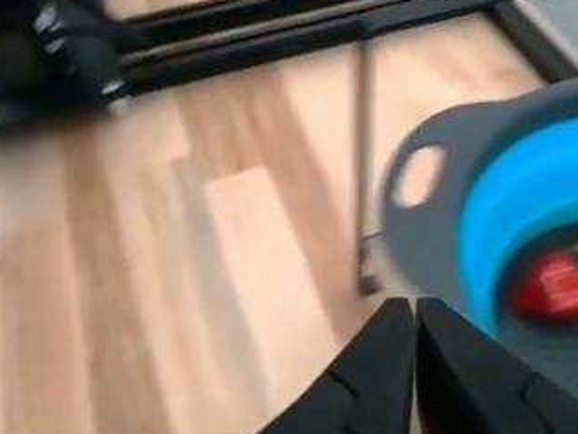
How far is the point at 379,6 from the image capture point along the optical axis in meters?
0.50

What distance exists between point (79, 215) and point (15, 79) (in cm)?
11.6

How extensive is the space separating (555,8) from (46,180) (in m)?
1.94

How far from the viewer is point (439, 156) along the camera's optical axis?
242 mm

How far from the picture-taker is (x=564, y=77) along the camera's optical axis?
424mm

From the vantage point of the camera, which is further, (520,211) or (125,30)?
(125,30)

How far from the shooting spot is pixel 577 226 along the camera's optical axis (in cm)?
28.6

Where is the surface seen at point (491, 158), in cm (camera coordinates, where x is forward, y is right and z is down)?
(24.6, 8.6, -2.5)

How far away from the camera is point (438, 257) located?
207mm

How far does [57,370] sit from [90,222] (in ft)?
0.33

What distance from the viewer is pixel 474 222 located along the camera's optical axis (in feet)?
0.79

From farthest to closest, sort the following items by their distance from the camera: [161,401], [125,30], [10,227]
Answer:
1. [125,30]
2. [10,227]
3. [161,401]

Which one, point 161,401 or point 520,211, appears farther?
point 161,401

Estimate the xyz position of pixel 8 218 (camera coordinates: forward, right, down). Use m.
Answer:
(0.410, -0.180, 0.001)

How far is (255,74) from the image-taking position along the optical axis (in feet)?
1.57

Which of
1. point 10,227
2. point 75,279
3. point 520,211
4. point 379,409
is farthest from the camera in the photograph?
point 10,227

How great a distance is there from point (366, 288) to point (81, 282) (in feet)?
0.56

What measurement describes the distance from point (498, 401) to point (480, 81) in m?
0.43

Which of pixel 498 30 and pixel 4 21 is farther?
pixel 498 30

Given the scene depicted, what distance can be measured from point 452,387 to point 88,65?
0.43 metres

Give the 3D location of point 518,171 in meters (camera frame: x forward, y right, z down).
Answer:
(0.259, 0.104, -0.021)

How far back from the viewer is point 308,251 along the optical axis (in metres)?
0.37

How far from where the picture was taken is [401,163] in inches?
9.25
